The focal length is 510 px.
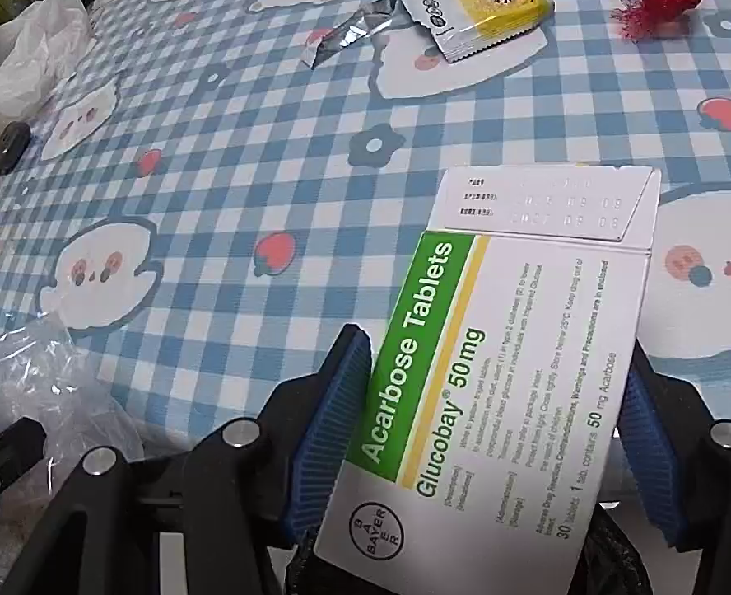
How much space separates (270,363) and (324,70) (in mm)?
182

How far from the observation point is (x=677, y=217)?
17.7cm

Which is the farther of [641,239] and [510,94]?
[510,94]

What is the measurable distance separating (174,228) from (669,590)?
0.618 metres

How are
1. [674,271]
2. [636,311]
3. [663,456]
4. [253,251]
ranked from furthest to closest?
[253,251] → [674,271] → [636,311] → [663,456]

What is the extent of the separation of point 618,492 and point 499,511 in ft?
0.285

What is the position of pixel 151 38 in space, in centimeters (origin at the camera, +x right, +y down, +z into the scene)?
(-22.1, -23.1, 41.4)

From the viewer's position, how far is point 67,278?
0.299 m

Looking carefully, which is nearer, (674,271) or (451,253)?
(451,253)

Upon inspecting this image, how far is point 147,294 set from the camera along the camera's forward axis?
263mm

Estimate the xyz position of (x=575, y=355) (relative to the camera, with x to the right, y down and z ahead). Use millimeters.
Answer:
(43, 13, 101)

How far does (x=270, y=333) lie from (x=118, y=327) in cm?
10.5

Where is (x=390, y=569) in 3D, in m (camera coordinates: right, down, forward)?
(0.002, 0.064, 0.108)

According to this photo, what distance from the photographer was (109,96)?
15.34 inches

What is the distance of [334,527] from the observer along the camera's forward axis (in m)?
0.116

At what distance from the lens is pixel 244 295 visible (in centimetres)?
23.9

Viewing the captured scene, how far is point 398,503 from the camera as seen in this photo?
0.362 ft

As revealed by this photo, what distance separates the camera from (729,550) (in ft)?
0.156

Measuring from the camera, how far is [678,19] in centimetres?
21.8

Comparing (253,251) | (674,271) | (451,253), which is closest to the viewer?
(451,253)

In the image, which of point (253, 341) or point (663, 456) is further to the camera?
point (253, 341)

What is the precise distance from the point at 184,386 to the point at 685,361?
213 millimetres

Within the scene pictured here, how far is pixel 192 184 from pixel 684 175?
0.265 meters
